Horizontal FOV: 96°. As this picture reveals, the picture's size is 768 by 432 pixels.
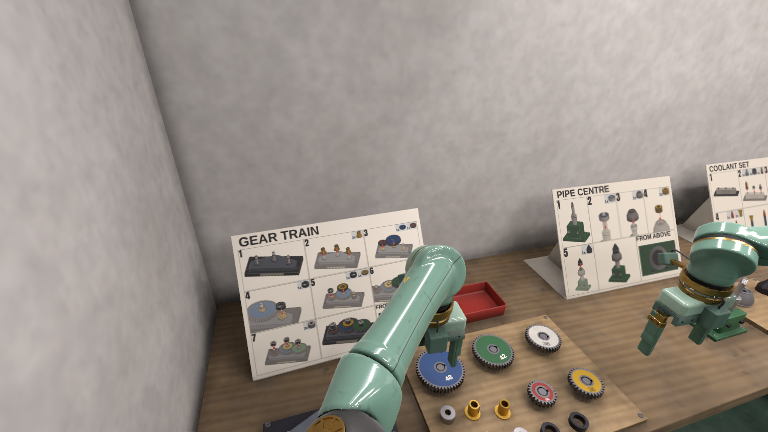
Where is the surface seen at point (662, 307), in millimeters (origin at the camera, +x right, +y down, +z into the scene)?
(489, 161, 610)

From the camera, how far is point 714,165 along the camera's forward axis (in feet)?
3.78

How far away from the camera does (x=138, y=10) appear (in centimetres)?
60.8

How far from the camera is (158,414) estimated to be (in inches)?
19.84

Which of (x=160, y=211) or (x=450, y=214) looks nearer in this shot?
(x=160, y=211)

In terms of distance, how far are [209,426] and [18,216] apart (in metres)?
0.52

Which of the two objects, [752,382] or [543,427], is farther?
[752,382]

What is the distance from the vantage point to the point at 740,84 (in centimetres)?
111.5

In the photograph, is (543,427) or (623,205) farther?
(623,205)

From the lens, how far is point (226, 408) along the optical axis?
26.22 inches

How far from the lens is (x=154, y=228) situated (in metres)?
0.58

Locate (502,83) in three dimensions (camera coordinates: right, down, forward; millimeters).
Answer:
(298, -333, 872)

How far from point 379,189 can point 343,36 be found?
0.36 meters

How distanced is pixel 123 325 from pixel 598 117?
3.899ft

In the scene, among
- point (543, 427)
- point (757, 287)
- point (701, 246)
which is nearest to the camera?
point (701, 246)

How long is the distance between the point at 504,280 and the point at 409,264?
592 mm

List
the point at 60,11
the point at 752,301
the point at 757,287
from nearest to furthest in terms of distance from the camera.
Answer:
the point at 60,11 < the point at 752,301 < the point at 757,287

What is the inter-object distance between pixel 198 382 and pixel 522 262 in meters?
0.93

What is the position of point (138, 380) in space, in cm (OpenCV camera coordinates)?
(-32.4, 21.7, 45.9)

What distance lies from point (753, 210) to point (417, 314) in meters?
1.45

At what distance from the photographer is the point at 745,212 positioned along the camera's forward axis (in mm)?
1179

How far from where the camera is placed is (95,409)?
361mm

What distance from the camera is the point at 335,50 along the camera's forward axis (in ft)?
2.39
